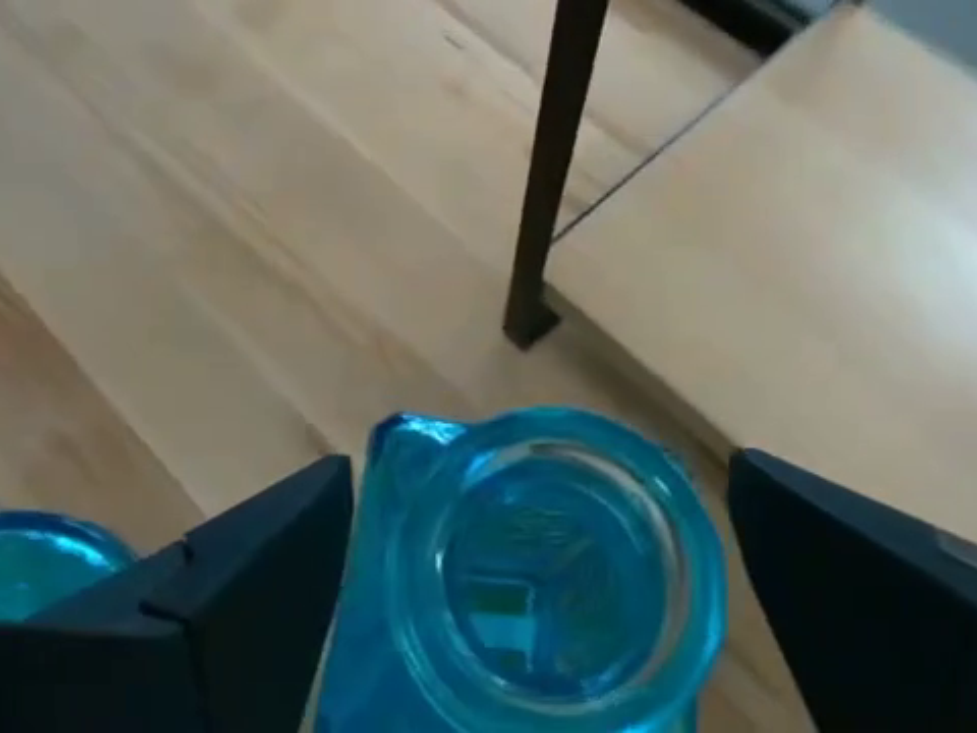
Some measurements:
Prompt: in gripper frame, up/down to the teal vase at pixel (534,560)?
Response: down: 0.4 cm

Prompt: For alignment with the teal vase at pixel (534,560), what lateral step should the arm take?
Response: left: 0.3 cm

